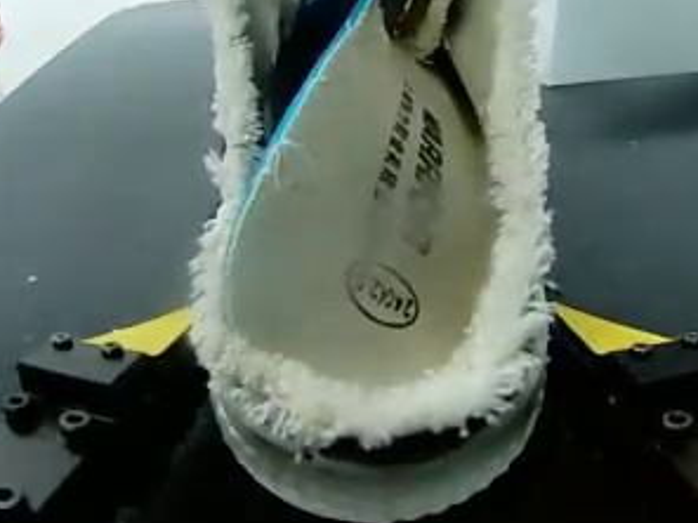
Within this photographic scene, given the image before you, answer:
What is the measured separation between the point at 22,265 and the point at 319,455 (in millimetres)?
142

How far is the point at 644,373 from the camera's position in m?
0.07

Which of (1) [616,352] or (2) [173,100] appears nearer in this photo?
(1) [616,352]

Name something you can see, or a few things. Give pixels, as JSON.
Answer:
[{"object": "fleece collar", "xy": [378, 392]}, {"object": "insole", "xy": [390, 156]}]

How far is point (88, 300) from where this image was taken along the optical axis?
0.15 metres

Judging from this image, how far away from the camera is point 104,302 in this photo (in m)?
0.14

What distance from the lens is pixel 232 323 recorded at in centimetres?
8.3

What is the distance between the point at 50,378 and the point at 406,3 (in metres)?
0.12

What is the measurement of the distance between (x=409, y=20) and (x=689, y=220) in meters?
0.14

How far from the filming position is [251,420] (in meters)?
0.08

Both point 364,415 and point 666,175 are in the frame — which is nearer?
point 364,415

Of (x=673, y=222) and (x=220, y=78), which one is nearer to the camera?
(x=220, y=78)

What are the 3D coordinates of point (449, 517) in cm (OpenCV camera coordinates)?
(1.9, 5.5, 9.2)

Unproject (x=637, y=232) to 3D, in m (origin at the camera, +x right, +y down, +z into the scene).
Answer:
(0.107, -0.006, 0.163)

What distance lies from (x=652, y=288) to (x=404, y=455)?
0.359 feet

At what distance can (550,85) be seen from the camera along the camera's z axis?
10.96 inches

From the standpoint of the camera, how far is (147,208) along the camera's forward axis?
0.19 m

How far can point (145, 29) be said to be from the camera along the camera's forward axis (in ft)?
1.47
